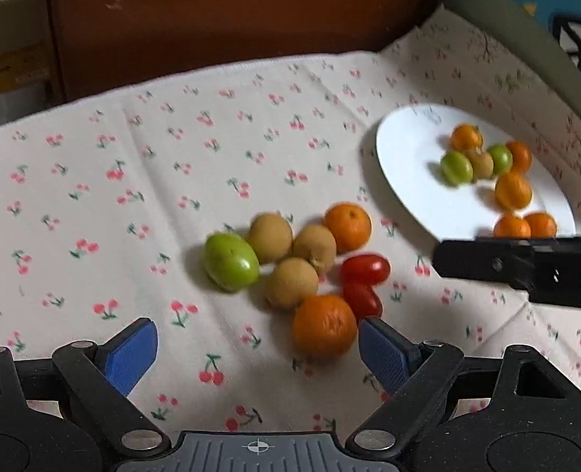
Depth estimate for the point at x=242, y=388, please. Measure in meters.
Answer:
~0.188 m
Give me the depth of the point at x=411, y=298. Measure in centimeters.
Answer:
~24.2 cm
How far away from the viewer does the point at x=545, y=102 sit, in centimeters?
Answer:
~33.3 cm
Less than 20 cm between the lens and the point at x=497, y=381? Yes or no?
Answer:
yes
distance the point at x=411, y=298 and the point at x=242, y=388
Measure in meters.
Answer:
~0.120 m
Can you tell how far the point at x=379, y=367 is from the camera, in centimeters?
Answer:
~12.5 cm
